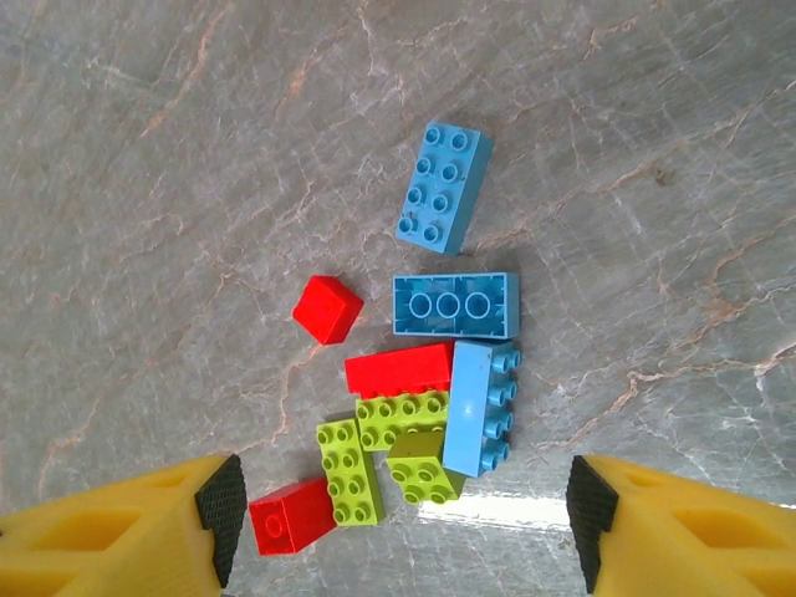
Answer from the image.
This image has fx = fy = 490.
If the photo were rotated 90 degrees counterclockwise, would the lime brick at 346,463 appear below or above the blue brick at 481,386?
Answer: below
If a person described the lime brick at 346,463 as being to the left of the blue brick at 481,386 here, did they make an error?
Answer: no
